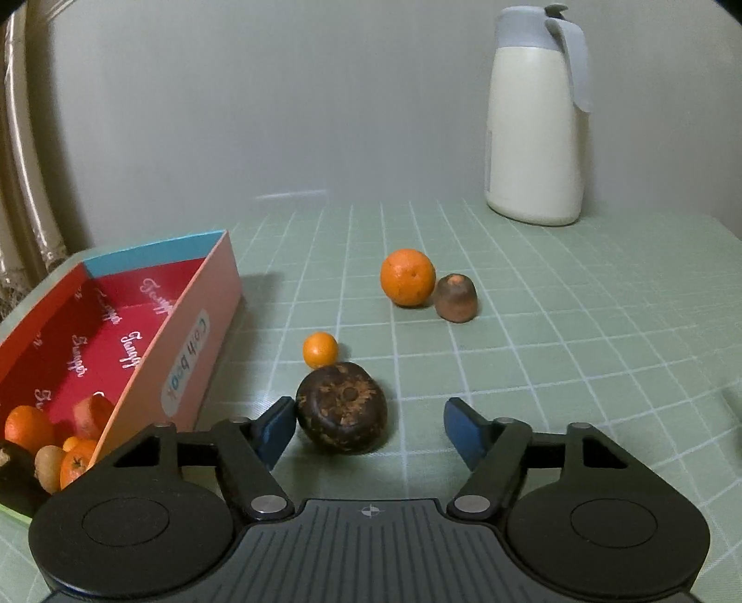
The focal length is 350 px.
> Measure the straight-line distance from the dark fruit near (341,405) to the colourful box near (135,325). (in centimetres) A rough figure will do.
22 cm
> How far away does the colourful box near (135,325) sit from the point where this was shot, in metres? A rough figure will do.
0.25 m
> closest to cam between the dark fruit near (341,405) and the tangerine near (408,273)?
the dark fruit
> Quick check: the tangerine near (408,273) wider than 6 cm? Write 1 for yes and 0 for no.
0
